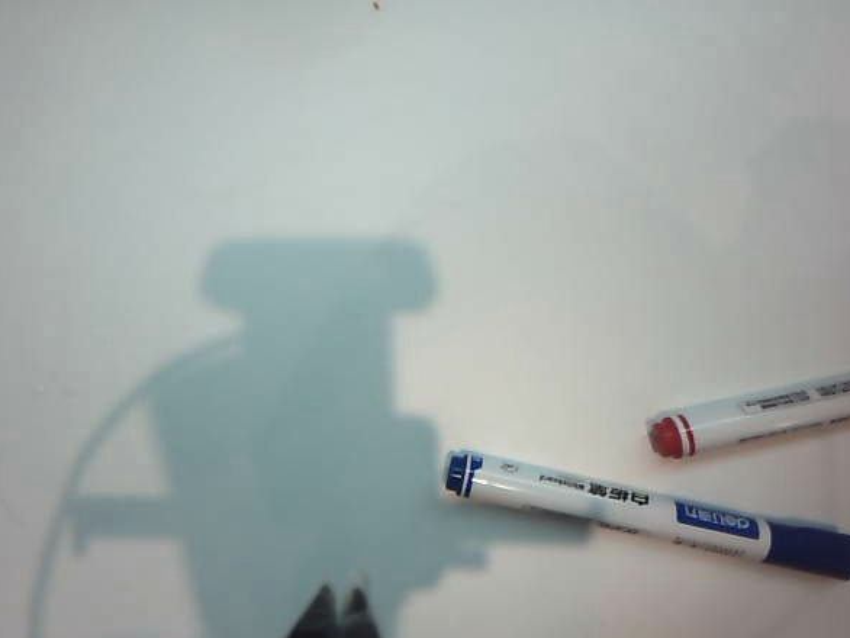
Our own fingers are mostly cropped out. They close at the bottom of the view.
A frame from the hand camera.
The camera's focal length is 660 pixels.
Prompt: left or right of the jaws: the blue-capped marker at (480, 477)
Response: Right

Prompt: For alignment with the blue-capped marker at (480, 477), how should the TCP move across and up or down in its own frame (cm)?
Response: Right: 3.5 centimetres / down: 7.3 centimetres

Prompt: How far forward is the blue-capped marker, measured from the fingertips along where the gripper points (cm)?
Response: Approx. 11.7 centimetres

